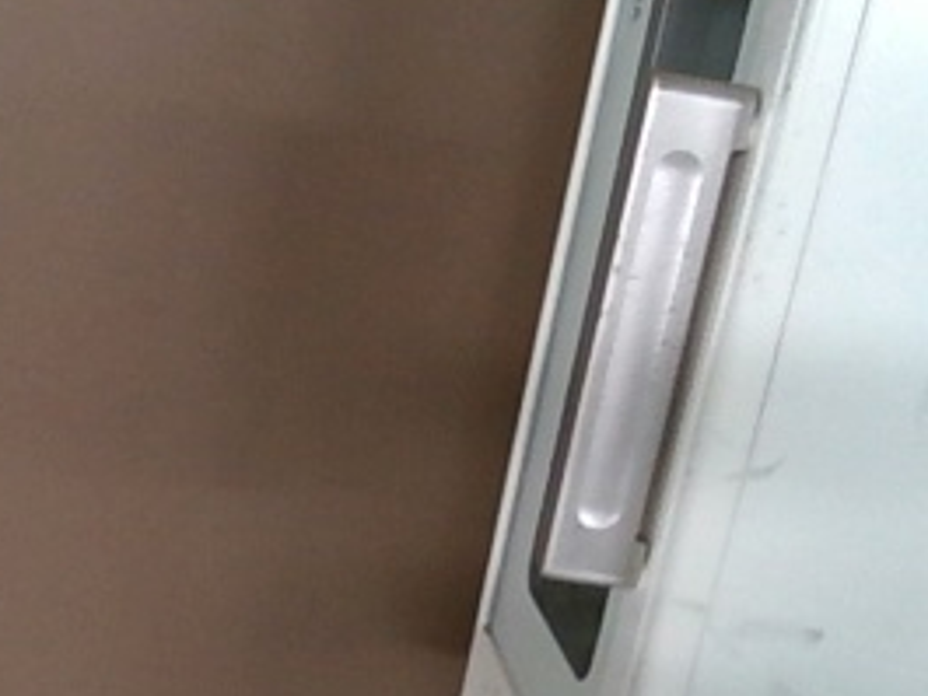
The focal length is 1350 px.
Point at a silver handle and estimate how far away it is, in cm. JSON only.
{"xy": [691, 124], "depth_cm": 32.9}
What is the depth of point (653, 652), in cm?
35.1
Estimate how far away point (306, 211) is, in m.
0.52
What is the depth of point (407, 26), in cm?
49.9
